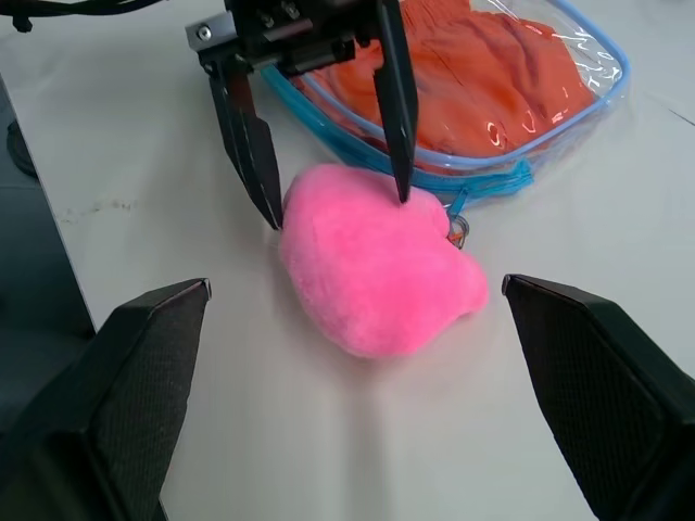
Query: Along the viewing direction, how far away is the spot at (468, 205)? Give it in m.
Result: 0.257 m.
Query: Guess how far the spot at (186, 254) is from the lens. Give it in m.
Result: 0.214 m.
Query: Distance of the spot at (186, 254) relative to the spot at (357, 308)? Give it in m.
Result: 0.102 m.
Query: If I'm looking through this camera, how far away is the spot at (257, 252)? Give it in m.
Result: 0.217 m.
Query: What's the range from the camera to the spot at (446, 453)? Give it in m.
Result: 0.184 m.
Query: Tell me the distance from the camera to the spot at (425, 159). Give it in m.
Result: 0.220 m.
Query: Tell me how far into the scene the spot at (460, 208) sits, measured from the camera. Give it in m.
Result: 0.242 m.
